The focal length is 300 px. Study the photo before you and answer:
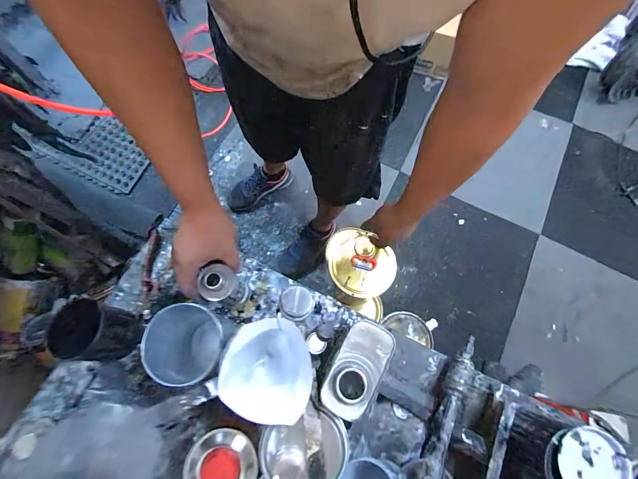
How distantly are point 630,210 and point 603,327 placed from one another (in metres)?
0.544

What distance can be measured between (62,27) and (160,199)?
3.443 feet

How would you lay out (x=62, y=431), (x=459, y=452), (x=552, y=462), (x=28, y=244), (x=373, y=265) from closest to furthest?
(x=62, y=431)
(x=552, y=462)
(x=459, y=452)
(x=373, y=265)
(x=28, y=244)

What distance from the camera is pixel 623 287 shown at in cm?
113.7

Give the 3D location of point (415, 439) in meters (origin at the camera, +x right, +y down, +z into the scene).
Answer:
(0.157, 0.324, 0.493)

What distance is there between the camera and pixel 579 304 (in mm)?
1134

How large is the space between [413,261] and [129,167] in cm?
118.8

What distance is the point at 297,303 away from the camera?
1.815 feet

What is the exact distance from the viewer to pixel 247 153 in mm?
1264

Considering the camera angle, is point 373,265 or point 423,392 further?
point 373,265

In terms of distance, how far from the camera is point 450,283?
112.6 cm

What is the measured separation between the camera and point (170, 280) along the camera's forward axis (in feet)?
1.711

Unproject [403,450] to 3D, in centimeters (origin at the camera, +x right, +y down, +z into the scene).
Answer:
(13.5, 33.9, 48.9)

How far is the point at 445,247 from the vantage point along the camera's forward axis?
1.166m

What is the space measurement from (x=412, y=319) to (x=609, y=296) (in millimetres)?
840

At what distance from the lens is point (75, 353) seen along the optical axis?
402mm

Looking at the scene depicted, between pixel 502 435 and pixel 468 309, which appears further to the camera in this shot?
pixel 468 309

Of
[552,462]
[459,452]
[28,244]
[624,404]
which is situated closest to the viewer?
[552,462]

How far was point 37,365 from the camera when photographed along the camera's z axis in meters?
0.820

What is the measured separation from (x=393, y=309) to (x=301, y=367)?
0.765m

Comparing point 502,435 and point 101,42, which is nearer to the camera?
point 101,42

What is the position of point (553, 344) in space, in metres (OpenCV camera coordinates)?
(0.844, 0.378, 1.094)

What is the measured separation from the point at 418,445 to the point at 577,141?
1.483 m
